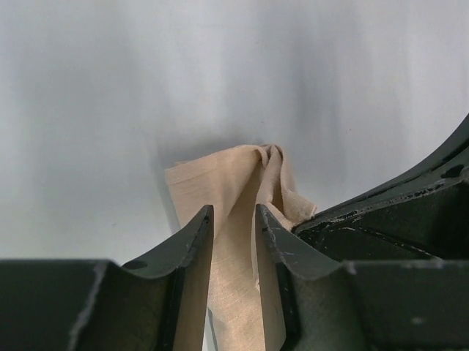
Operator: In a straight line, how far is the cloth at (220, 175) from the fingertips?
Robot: roughly 55 millimetres
